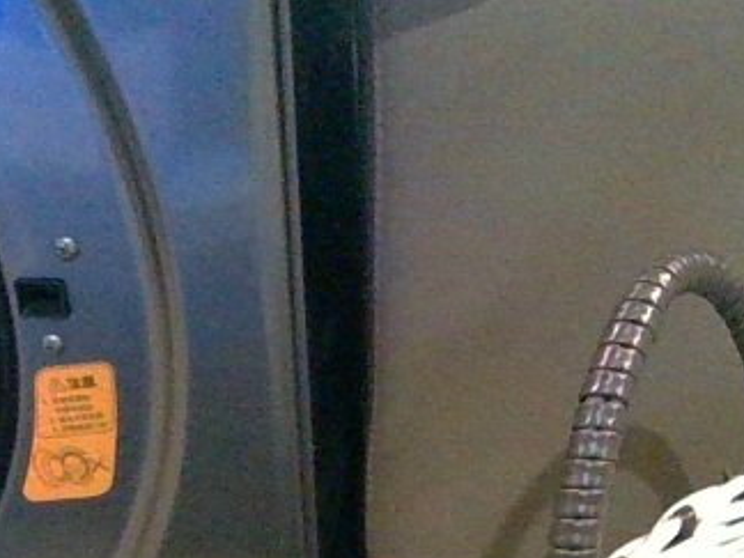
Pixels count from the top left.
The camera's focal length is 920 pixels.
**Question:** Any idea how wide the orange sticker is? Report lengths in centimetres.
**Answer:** 3.2 cm

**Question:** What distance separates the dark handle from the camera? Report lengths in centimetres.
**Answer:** 22.9 cm

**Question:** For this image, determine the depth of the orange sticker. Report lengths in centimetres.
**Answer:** 35.0 cm

